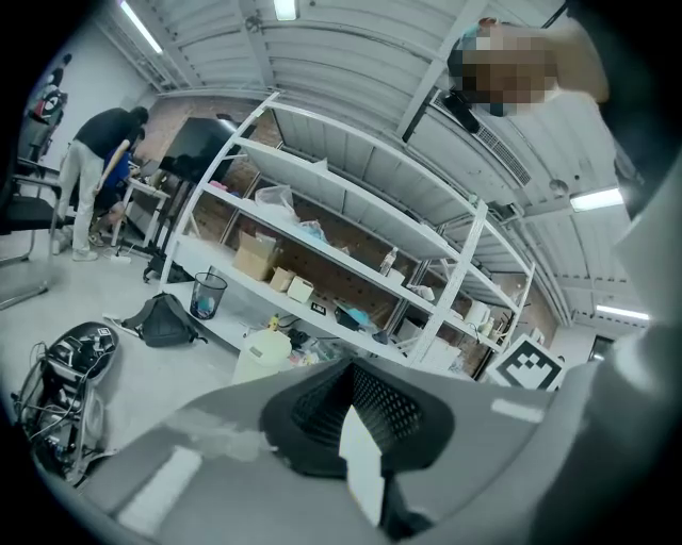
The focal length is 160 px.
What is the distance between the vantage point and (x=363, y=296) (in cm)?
158.7

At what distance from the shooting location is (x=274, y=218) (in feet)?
2.901

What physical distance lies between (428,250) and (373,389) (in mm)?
1336

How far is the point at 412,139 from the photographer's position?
131.2 centimetres

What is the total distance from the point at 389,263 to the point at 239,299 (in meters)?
1.379

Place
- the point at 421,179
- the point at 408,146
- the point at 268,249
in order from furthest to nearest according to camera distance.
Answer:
the point at 408,146 → the point at 421,179 → the point at 268,249

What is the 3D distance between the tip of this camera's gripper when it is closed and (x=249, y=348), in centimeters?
75.7

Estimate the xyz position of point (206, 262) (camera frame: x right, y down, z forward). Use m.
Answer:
(-1.419, -0.137, 1.356)

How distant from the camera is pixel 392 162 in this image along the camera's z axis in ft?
3.363

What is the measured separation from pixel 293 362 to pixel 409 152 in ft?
7.389

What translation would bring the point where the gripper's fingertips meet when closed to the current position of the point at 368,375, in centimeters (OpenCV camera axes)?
(0.6, 0.3, -2.8)

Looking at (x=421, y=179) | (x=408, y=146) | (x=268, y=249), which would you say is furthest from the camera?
(x=408, y=146)

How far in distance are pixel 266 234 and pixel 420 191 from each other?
1453mm

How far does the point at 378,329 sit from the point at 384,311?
0.193 meters

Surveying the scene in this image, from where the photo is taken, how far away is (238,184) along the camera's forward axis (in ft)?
4.687

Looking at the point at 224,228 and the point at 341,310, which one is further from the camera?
the point at 224,228

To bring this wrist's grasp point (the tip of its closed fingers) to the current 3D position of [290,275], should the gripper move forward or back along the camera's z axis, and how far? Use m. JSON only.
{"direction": "forward", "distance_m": 0.911}

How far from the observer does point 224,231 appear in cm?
137.0

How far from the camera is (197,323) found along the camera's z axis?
38.22 inches

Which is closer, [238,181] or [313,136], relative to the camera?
[313,136]

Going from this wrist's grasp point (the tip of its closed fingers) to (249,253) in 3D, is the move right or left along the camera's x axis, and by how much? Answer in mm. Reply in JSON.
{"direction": "left", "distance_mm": 605}

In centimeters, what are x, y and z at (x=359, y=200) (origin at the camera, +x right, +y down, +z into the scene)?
(10.8, -52.1, 105.0)

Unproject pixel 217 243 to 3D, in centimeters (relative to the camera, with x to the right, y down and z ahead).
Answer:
(-119.9, -31.0, 128.4)

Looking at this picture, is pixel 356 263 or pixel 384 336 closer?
pixel 356 263

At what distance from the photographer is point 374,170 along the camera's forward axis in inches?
48.26

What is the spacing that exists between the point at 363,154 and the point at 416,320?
5.141ft

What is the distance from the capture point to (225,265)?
2.933 feet
